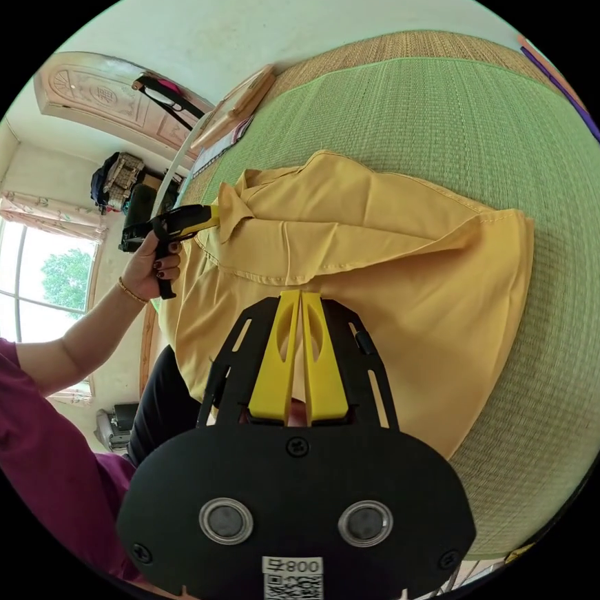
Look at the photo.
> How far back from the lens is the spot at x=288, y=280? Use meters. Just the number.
0.227
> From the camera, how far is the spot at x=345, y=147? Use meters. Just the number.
0.241
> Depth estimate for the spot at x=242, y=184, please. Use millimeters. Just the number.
316
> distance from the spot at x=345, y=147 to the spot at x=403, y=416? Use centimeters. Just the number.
35.2
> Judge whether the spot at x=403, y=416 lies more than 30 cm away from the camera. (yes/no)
no
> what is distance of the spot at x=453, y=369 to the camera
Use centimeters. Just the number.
11.1
